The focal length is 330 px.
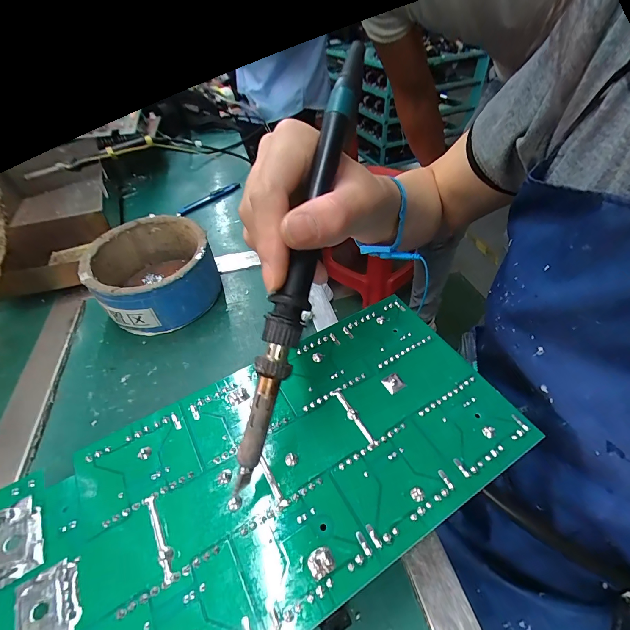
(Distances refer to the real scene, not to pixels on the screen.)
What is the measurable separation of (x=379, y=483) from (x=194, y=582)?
0.101m

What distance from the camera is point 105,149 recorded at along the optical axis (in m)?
0.515

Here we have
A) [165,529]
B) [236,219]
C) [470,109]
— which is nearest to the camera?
[165,529]

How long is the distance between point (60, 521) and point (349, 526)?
0.152 m

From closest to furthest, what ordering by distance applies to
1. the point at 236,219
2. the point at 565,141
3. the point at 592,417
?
the point at 592,417
the point at 565,141
the point at 236,219

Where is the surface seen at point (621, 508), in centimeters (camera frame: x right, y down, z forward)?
(17.5, 11.1, 18.9)

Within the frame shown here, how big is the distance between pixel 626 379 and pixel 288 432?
0.618 feet

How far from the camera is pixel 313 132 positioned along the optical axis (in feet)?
0.565

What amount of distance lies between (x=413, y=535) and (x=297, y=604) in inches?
2.48

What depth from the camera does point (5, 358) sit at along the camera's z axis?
0.323 m

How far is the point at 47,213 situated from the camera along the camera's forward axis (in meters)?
0.514

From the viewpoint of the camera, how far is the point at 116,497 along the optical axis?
0.594ft

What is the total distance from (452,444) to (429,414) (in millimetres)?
21

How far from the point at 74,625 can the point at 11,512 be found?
7.0 cm

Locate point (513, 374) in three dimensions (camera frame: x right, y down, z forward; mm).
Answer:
(151, 45, 251)

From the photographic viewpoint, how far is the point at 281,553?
0.163m

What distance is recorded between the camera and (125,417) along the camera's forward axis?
0.905 ft

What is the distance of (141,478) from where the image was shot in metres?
0.187

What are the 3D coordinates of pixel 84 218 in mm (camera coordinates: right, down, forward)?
(-263, -110, 377)

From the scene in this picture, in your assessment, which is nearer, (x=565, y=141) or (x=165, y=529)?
(x=165, y=529)

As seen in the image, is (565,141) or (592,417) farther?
(565,141)

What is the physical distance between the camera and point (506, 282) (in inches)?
9.86

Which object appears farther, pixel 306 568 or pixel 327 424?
pixel 327 424
